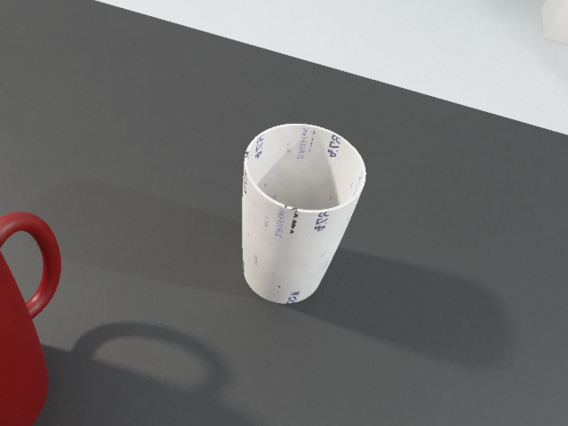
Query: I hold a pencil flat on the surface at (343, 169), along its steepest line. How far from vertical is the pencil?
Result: approximately 2 degrees
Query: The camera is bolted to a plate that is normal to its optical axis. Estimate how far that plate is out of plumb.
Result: approximately 50 degrees
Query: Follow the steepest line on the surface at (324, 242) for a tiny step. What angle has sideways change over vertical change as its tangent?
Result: approximately 3 degrees
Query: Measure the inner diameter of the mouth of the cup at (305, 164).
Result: approximately 0.068 m
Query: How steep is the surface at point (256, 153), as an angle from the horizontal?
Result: approximately 89 degrees
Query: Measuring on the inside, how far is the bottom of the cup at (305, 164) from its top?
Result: approximately 0.109 m
